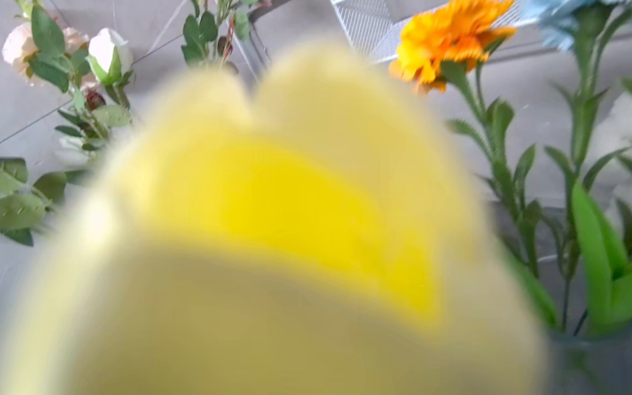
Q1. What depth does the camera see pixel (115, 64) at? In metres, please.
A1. 0.421 m

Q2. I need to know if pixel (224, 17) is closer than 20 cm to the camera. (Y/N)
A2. N

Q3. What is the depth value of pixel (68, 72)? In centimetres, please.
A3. 42.3 cm

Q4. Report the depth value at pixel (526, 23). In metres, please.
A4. 0.201 m

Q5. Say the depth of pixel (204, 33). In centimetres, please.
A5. 39.9 cm

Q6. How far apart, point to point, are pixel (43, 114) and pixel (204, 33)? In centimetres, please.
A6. 30.9 cm

